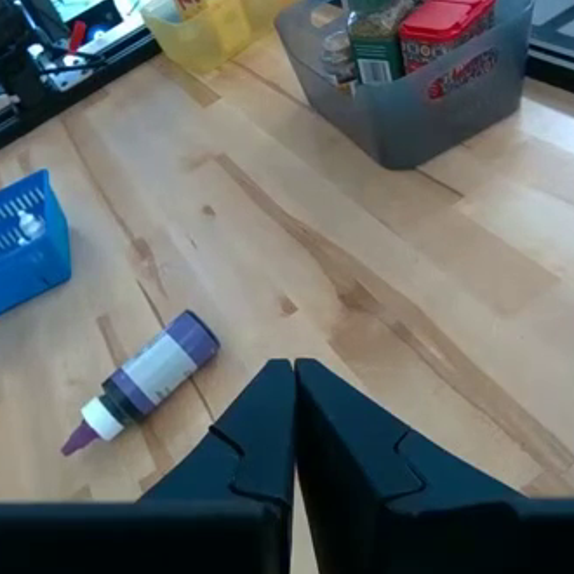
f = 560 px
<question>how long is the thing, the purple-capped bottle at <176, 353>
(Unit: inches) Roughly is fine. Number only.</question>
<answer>5</answer>
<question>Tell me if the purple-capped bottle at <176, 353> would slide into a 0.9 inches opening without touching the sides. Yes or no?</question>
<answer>no</answer>
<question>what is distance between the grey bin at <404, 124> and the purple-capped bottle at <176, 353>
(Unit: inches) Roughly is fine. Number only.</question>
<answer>9</answer>
